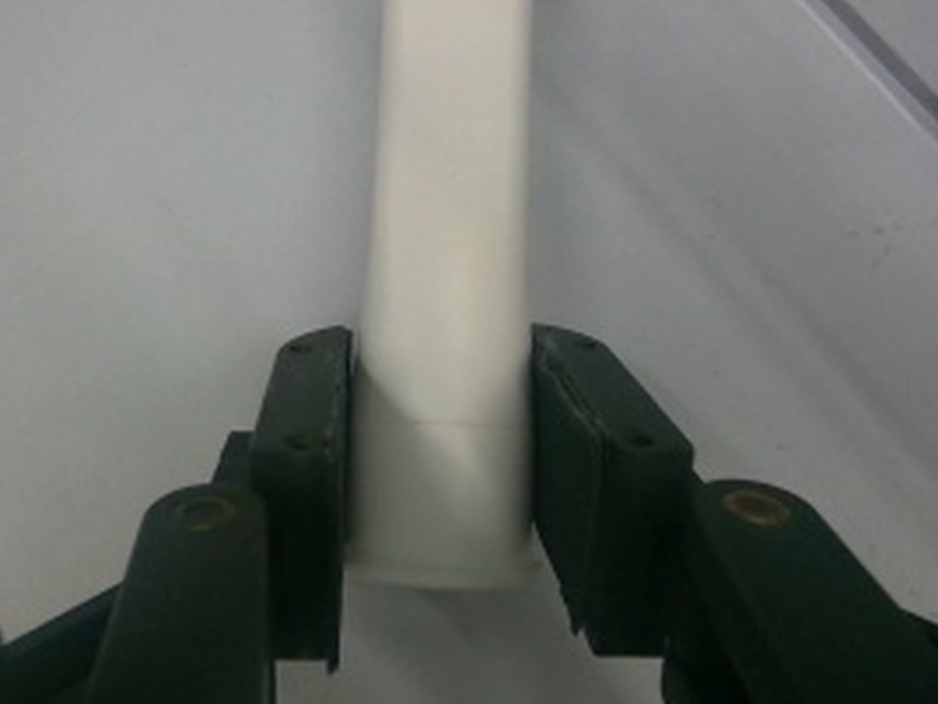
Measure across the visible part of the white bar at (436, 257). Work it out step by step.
Real size ~ 1.7 cm
Edge pixels: (369, 257), (523, 257)
Apparent size = 523 - 369 = 154 px
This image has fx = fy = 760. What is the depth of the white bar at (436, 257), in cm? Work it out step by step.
Distance = focal length * real size / apparent size = 760 * 1.7 / 154 = 8.4 cm
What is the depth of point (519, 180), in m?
0.084
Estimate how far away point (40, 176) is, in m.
0.119
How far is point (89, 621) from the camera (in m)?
0.061
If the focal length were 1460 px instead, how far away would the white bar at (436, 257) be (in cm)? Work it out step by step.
Distance = focal length * real size / apparent size = 1460 * 1.7 / 154 = 16.1 cm
